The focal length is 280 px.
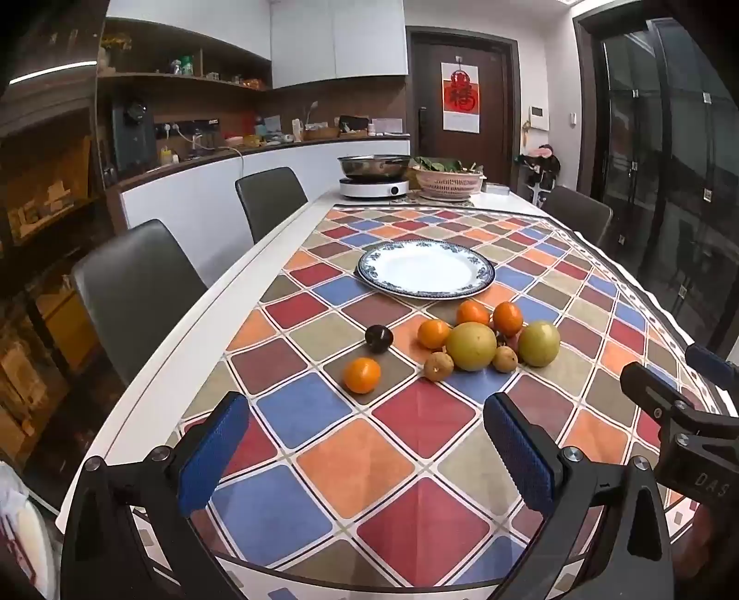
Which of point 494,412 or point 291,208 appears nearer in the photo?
point 494,412

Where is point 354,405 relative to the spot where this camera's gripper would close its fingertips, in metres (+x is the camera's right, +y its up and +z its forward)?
(-0.010, -0.046, 0.111)

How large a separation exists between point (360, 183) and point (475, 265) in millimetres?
595

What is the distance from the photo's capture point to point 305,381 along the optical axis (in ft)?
0.88

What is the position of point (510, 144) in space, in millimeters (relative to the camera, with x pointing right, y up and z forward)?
(1255, 1477, 1917)

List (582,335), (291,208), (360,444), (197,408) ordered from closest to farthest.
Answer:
(360,444), (197,408), (582,335), (291,208)

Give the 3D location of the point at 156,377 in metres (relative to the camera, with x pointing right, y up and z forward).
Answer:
(-0.251, -0.077, 0.266)

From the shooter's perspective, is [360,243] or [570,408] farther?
[360,243]

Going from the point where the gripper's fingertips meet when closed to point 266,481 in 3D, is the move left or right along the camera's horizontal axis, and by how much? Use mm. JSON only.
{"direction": "left", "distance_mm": 76}

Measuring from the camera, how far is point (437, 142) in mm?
2097

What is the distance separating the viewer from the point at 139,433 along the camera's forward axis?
200 millimetres

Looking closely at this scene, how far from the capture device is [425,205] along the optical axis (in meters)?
0.84

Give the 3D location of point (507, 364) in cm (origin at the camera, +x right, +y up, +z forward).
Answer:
(13.7, -5.0, 24.9)

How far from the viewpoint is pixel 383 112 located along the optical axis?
184.7cm

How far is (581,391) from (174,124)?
1883 mm

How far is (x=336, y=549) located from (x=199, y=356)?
264 mm

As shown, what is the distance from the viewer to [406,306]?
36.8 cm

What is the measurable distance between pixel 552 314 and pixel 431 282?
0.19m

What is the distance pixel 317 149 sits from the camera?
1.83 meters

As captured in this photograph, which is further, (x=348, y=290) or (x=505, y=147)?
(x=505, y=147)

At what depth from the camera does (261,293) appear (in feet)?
1.36

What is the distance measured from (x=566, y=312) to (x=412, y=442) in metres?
0.30

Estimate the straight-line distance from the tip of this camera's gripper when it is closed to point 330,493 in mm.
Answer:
107

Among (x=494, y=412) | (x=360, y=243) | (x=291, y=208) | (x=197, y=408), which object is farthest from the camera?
(x=291, y=208)

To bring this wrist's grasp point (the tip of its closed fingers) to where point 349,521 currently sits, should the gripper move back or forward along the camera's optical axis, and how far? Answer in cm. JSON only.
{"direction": "forward", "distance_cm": 2.4}

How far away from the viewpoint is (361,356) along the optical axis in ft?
0.96

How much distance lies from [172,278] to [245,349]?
587mm
